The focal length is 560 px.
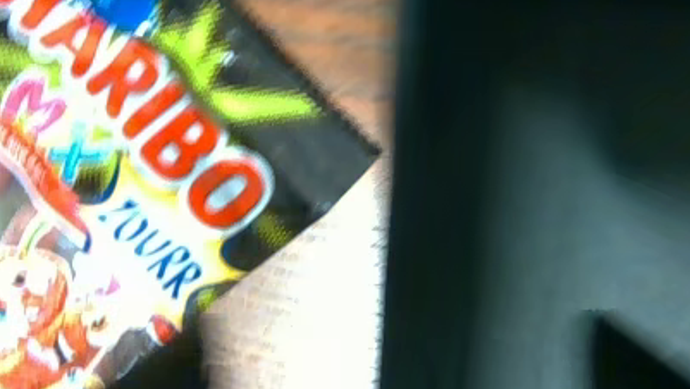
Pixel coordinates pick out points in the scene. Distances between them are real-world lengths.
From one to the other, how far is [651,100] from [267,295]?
0.365 ft

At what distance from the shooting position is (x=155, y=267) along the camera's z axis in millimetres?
150

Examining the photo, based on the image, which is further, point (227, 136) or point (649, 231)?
point (227, 136)

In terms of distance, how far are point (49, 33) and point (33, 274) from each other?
0.06 meters

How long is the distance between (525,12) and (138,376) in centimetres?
10.1

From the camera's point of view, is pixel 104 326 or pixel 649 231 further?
pixel 104 326

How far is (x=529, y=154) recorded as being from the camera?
125 mm

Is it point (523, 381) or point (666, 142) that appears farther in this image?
point (523, 381)

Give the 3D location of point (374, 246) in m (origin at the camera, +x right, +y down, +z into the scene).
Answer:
(0.008, 0.013, 0.147)

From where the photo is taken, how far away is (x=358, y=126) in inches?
5.52

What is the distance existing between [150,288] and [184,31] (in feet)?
0.22

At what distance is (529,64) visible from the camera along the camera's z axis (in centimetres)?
12.0

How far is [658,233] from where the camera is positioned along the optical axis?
118 millimetres

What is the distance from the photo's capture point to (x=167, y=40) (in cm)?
15.1

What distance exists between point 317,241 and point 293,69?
46mm

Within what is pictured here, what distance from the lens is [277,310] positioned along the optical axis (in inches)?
6.42

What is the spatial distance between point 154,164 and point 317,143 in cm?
4.3

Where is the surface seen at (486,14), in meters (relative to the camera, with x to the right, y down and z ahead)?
(0.032, -0.041, 0.121)

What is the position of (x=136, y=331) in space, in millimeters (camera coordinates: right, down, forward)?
(-52, 34, 150)

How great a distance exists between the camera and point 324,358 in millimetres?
161

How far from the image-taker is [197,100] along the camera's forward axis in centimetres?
15.0
